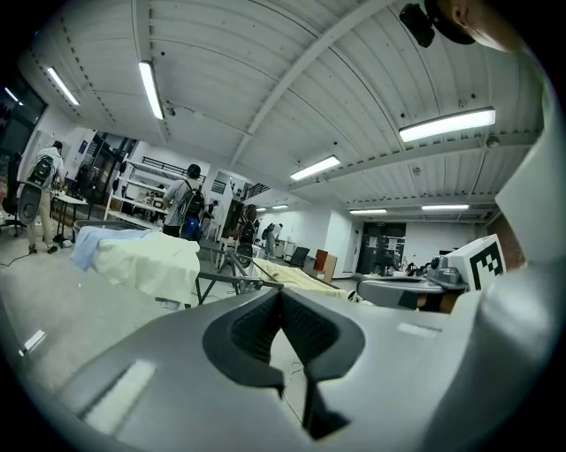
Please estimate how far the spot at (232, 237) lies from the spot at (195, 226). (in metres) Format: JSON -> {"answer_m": 1.40}
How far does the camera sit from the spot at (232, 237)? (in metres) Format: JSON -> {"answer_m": 2.99}
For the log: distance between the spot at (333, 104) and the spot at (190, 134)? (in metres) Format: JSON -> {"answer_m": 3.07}
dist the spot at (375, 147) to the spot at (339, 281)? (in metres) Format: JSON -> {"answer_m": 4.33}
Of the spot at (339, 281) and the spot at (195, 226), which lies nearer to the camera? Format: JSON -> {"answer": "spot at (195, 226)"}
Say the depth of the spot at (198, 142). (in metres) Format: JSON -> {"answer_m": 2.80}
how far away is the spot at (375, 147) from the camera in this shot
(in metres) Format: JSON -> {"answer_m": 1.79}
